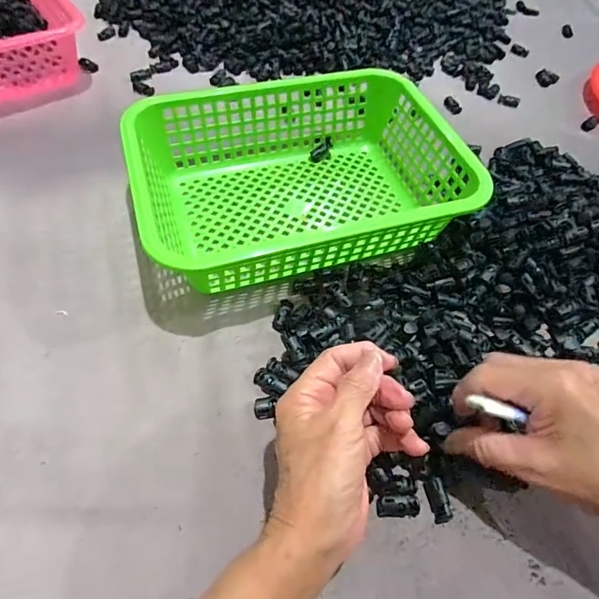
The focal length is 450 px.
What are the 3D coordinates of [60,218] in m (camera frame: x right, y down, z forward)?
(-0.234, -0.080, 0.440)

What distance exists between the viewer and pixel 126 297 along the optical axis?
15.48 inches

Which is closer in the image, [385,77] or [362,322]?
[362,322]

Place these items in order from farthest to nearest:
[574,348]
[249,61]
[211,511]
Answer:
[249,61] → [574,348] → [211,511]

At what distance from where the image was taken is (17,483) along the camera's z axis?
29.8 cm

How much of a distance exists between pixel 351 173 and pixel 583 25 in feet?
2.059

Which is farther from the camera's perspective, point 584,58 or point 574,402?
point 584,58

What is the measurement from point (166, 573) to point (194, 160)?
0.377m

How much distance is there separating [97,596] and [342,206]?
0.380 meters

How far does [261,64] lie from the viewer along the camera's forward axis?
618 mm

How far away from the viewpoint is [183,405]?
339 mm

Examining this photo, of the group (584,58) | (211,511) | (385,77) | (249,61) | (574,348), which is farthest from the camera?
(584,58)

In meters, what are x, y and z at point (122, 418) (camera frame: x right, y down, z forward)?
(-0.131, 0.088, 0.331)

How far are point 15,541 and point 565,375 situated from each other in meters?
0.348

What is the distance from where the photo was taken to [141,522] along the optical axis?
0.967ft

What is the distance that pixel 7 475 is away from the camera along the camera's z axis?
0.983 feet

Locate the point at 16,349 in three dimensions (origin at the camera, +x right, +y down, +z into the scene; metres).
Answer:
(-0.225, 0.040, 0.357)

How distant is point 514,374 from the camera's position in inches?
10.77

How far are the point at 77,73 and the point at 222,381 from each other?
1.560 ft

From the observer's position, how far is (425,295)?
0.387 m

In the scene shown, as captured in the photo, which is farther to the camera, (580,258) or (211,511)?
(580,258)

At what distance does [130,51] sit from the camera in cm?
62.7
